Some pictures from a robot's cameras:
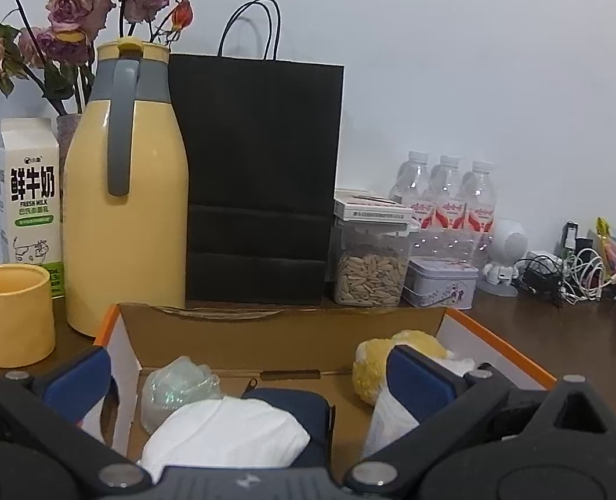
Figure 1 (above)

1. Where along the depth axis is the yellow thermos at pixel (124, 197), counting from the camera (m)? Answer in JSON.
{"value_m": 0.381}
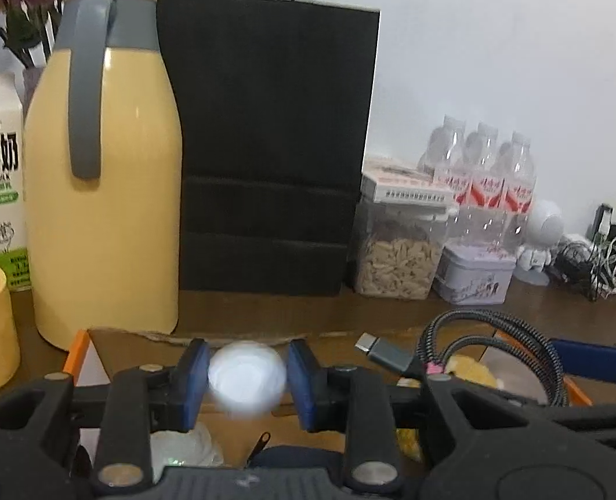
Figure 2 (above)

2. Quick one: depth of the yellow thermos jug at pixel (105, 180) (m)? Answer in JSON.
{"value_m": 0.279}
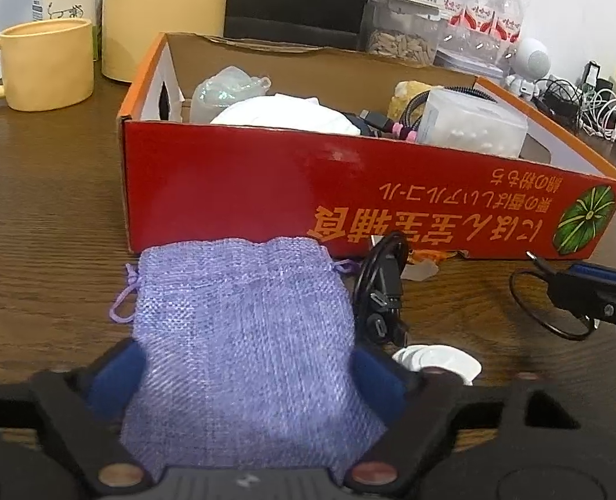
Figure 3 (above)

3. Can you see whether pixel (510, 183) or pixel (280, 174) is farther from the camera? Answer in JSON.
{"value": "pixel (510, 183)"}
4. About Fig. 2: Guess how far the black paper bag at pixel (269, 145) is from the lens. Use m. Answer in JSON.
{"value_m": 0.446}
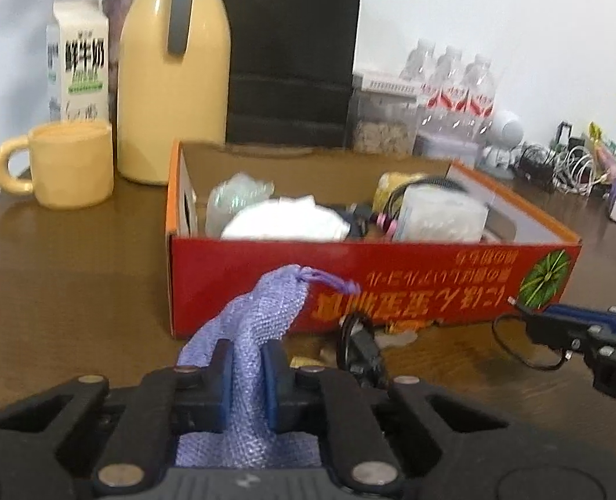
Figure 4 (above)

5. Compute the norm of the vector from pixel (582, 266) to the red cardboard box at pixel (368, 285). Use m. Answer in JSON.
{"value_m": 0.367}
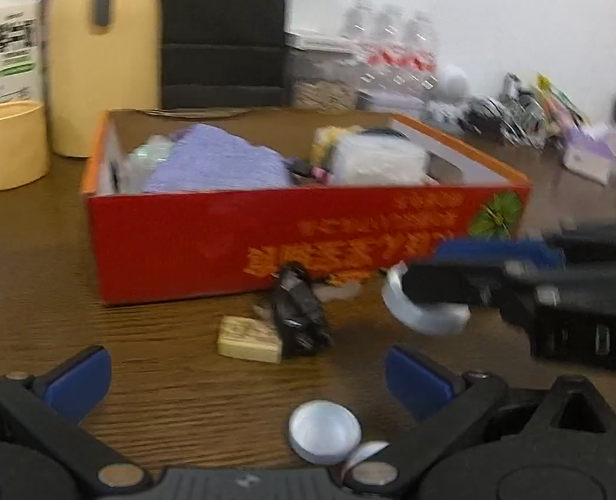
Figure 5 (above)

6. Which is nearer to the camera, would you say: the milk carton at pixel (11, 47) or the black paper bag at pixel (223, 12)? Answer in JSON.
{"value": "milk carton"}
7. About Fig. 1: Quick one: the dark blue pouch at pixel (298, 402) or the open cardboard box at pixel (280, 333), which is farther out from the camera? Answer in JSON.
{"value": "open cardboard box"}
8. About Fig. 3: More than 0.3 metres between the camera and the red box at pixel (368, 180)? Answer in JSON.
{"value": false}
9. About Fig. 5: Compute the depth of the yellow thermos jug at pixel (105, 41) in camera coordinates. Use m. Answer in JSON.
{"value_m": 0.389}
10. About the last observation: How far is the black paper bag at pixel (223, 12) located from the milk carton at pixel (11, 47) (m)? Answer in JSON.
{"value_m": 0.301}
